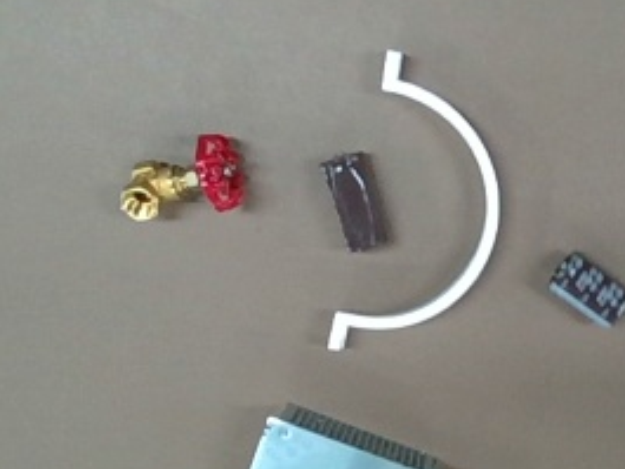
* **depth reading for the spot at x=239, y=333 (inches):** 25
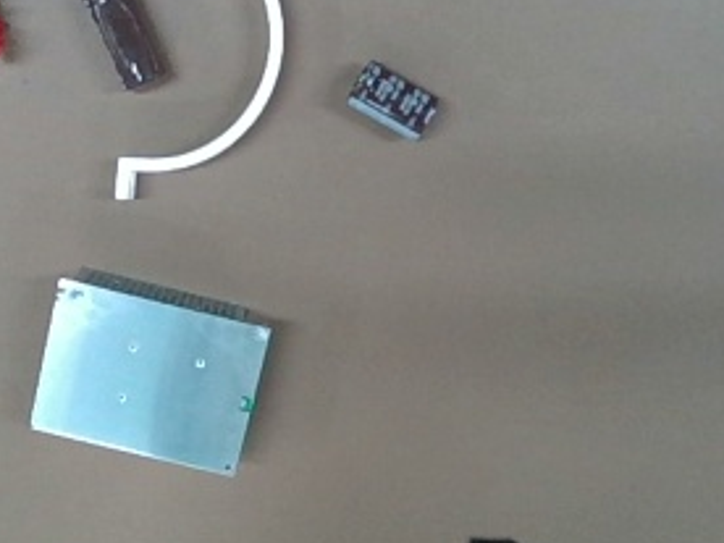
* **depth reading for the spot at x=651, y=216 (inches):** 26
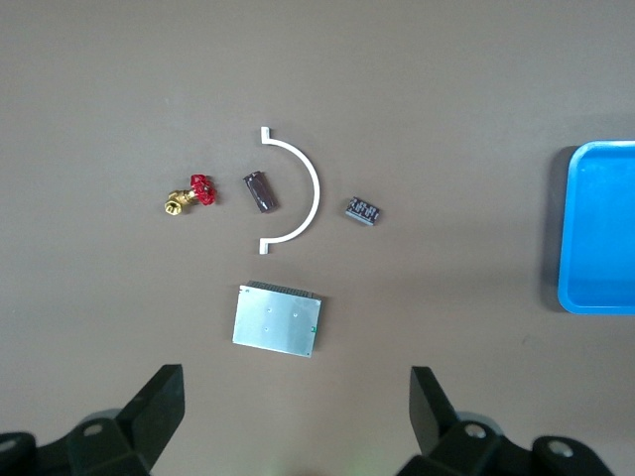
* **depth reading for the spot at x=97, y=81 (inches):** 24
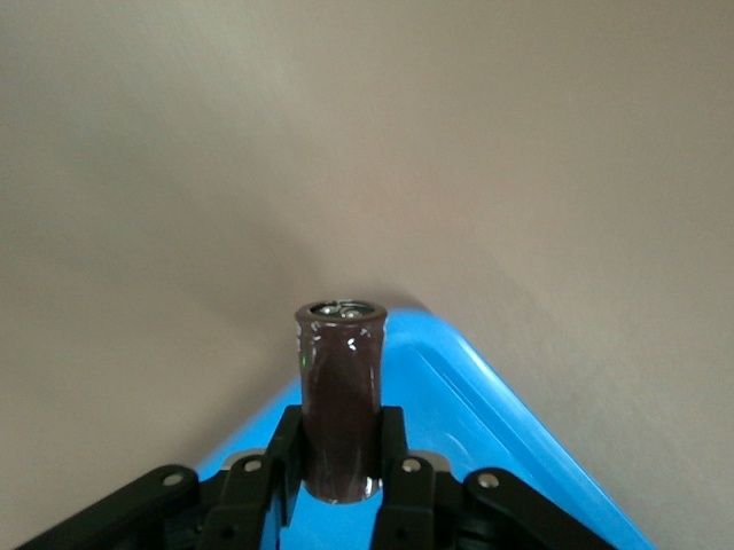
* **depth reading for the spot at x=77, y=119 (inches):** 10
